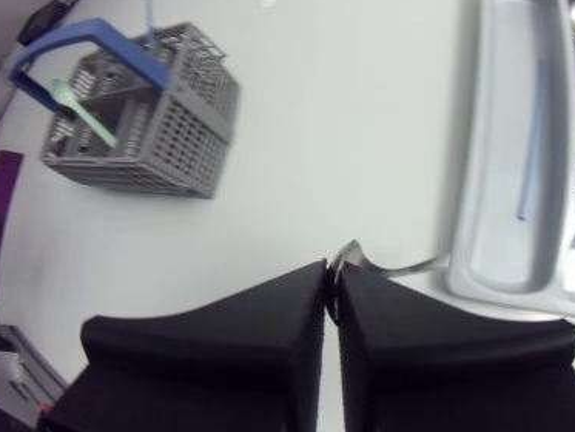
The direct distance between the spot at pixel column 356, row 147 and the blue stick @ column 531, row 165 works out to 0.166m.
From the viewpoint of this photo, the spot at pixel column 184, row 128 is 0.319m away.
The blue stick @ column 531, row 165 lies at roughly 0.251m from the camera.
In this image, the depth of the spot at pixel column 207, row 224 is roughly 0.372m.
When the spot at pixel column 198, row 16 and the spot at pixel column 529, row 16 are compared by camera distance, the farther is the spot at pixel column 198, row 16.
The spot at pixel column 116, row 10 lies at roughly 0.631m from the camera.
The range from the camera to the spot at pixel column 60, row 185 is 0.520m.
